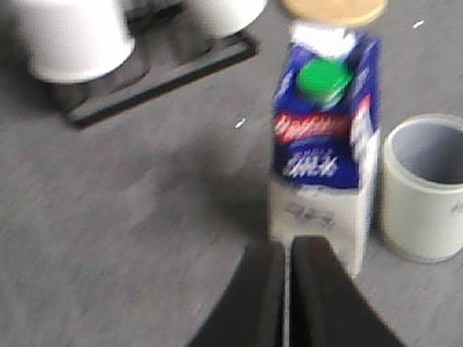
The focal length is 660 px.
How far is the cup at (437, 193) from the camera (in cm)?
54.3
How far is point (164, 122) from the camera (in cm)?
68.9
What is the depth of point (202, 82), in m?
0.736
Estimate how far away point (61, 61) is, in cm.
60.8
